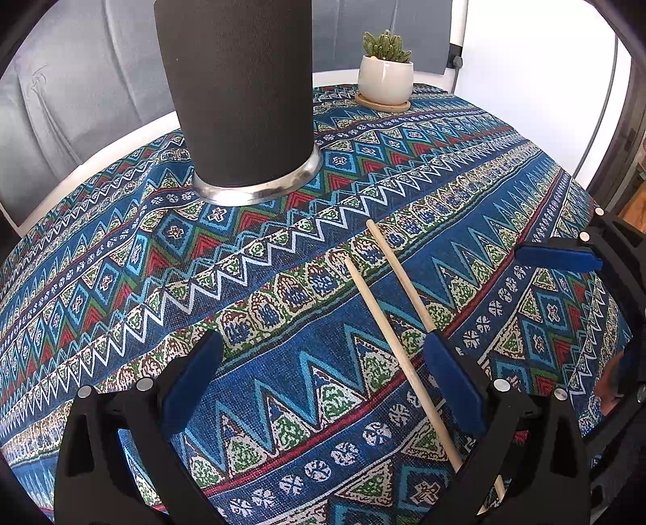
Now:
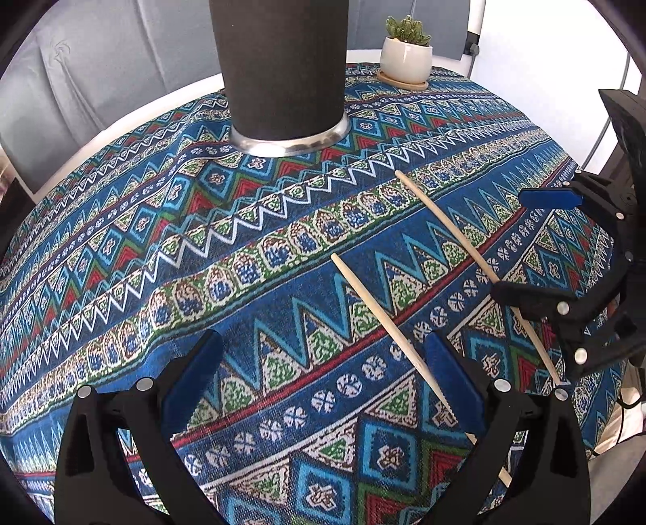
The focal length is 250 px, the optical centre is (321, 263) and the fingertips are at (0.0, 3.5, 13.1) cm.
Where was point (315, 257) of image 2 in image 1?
[278, 332]
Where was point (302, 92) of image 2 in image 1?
[264, 130]
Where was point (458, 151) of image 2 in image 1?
[444, 183]
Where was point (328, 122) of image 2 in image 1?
[296, 162]
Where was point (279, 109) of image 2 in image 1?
[240, 151]
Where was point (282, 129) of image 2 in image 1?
[245, 173]
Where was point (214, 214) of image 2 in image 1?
[170, 274]
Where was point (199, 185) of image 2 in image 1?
[156, 241]
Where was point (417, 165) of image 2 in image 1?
[396, 207]
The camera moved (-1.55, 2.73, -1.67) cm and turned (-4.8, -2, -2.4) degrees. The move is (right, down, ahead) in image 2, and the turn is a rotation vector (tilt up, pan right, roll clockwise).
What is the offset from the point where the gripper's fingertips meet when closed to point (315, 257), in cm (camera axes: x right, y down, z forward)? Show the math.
Same point in image 1: (278, 332)
Lens distortion: small
Without the rotation = (278, 332) rotated by (4.8, 2, 2.4) degrees = (285, 308)
Disparity in y = 308 - 257 = 51 px
Pixels from centre = 308 - 263 = 45 px
Depth = (focal length * move down - pixels from centre * move ahead) / disparity = (250 * 2.73 - 45 * (-1.67)) / 51 = (682.5 - (-75.15)) / 51 = 757.65 / 51 = 14.9 cm
Right of the camera = (x - centre x) * depth / focal length = (315 - 321) * 14.9 / 250 = -0.4 cm
Down from the camera = (y - centre y) * depth / focal length = (257 - 263) * 14.9 / 250 = -0.4 cm
Offset = (right, down, depth) - fingertips = (-0.4, -0.4, 14.9) - (0.0, 3.5, 13.1) = (-0.4, -3.9, 1.8) cm
If I closed now, would that point be between the fingertips? no
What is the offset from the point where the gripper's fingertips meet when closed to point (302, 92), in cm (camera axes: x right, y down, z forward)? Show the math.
Same point in image 1: (264, 130)
Lens distortion: too large to triangulate
Depth ~ 15.1 cm
Right of the camera ~ -1.4 cm
Down from the camera ~ -12.5 cm
Offset = (right, down, depth) - fingertips = (-1.4, -12.5, 15.1) - (0.0, 3.5, 13.1) = (-1.4, -16.0, 2.0) cm
If I closed now, would that point be between the fingertips? no
